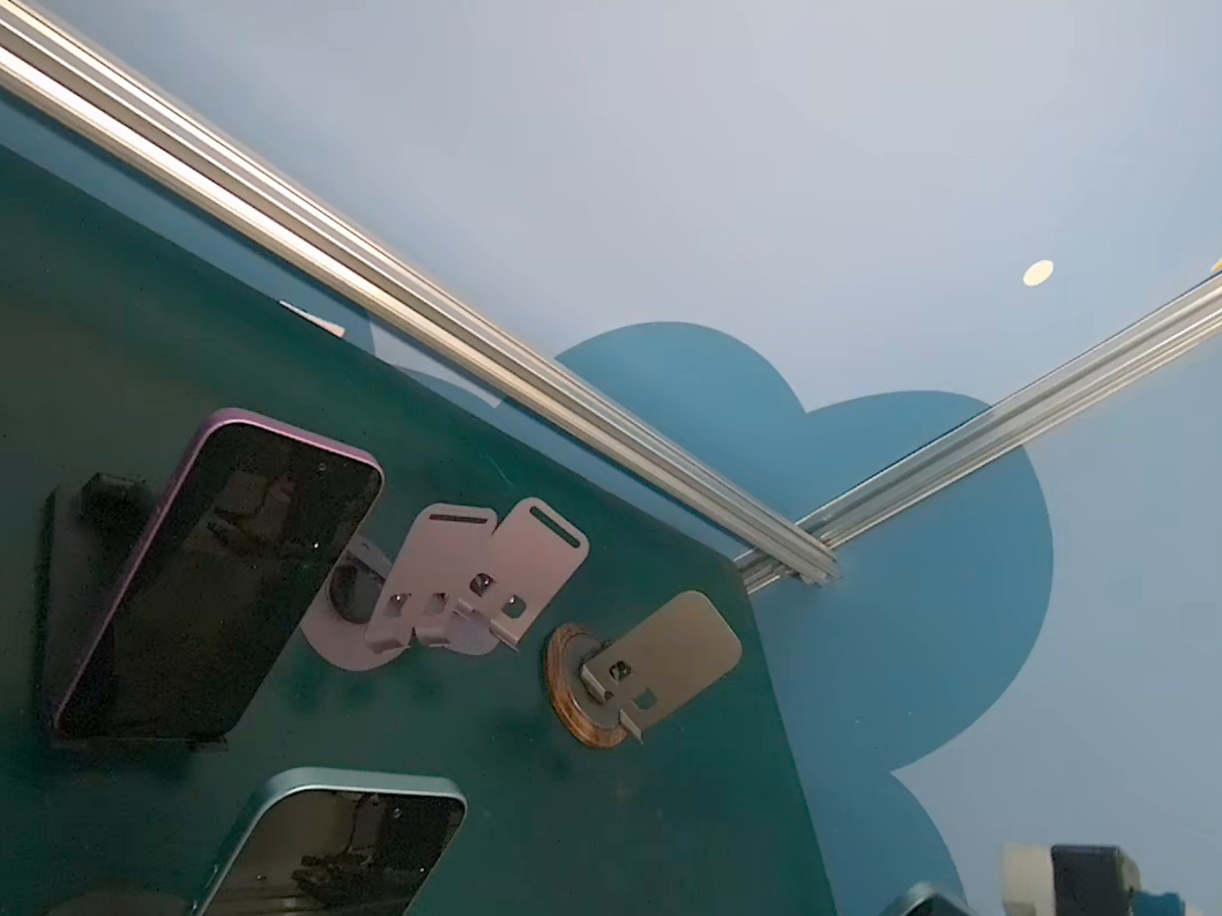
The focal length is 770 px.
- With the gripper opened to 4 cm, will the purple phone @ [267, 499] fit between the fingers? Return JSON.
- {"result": false}
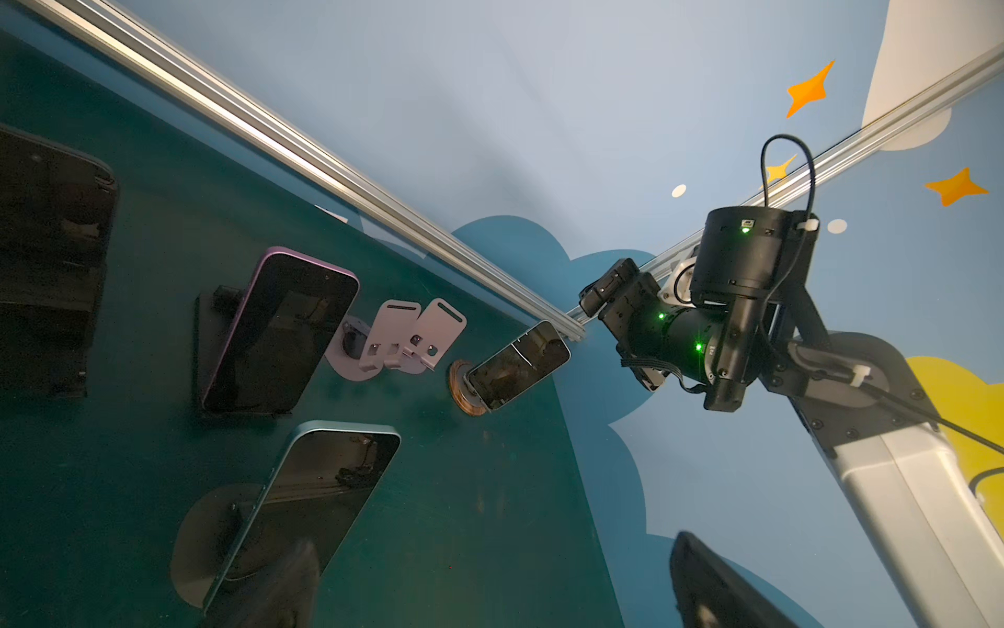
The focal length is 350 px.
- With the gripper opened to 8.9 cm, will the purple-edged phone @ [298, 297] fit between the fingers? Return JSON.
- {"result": true}
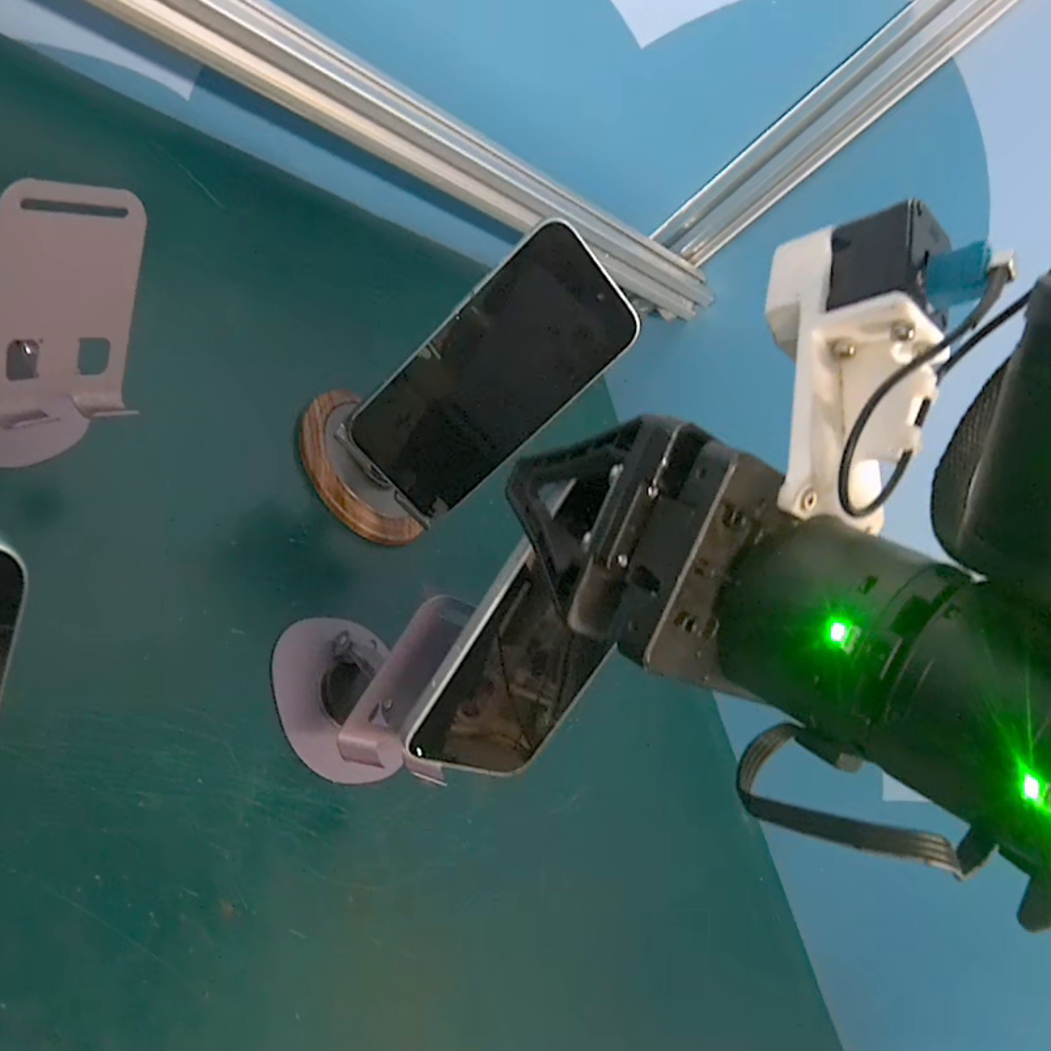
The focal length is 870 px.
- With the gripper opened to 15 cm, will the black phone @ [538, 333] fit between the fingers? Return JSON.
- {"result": true}
